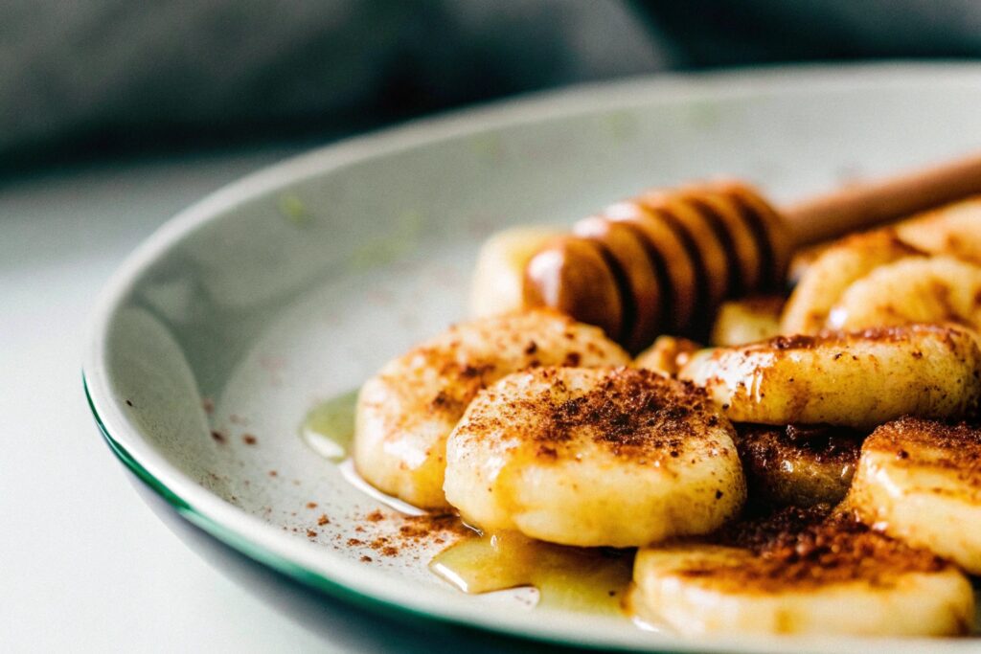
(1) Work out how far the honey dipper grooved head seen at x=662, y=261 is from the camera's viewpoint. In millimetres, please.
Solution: 223
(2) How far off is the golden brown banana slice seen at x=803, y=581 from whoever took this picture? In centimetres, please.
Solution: 15
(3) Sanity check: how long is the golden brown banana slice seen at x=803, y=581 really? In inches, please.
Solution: 1
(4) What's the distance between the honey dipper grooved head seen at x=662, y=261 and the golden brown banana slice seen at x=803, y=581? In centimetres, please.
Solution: 8
